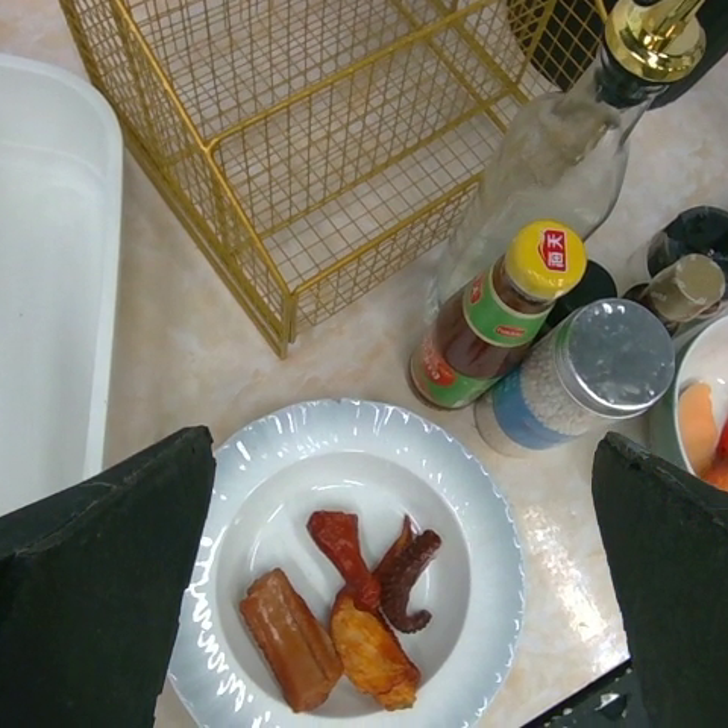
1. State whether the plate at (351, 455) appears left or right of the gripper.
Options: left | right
left
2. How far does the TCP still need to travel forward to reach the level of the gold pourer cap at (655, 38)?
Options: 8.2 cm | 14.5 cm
14.5 cm
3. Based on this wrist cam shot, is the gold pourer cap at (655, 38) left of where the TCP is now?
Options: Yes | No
No
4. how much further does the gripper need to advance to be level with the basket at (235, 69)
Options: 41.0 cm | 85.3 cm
41.0 cm
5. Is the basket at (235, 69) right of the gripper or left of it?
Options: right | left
left
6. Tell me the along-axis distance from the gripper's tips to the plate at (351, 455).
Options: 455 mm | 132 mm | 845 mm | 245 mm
132 mm
